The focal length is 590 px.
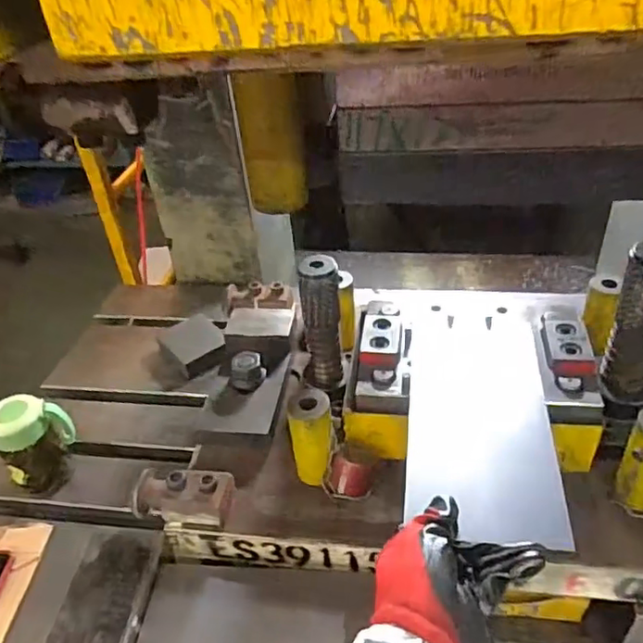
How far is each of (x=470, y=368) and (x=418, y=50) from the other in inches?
13.56

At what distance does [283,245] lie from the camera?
133.8 cm

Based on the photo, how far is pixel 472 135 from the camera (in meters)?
0.39

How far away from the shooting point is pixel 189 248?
108.9cm

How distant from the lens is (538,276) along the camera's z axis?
1397 millimetres

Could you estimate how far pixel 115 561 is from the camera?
1.759 ft

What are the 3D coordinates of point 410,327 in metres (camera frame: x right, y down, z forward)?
(0.095, 0.006, 0.625)

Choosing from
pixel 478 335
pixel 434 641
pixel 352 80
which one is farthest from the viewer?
pixel 478 335

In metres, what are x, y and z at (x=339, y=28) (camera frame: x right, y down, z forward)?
(0.005, -0.075, 0.151)

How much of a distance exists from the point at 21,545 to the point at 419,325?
1.757ft

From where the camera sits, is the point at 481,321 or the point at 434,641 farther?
the point at 481,321

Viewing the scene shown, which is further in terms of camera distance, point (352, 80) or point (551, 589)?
point (551, 589)

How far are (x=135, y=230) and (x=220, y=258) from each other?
0.29 meters

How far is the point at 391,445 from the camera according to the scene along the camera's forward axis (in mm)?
564

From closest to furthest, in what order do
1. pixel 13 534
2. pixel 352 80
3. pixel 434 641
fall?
pixel 434 641 → pixel 352 80 → pixel 13 534

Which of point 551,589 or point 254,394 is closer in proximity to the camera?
point 551,589

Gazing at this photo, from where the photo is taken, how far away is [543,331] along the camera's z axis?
23.36 inches

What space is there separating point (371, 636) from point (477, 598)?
101 millimetres

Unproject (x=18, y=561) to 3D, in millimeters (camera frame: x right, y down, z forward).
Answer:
(-351, 278, 681)

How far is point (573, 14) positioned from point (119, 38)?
0.388 ft

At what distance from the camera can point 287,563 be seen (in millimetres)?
558

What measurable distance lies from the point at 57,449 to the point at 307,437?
1.300 ft

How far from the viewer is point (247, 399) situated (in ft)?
2.15
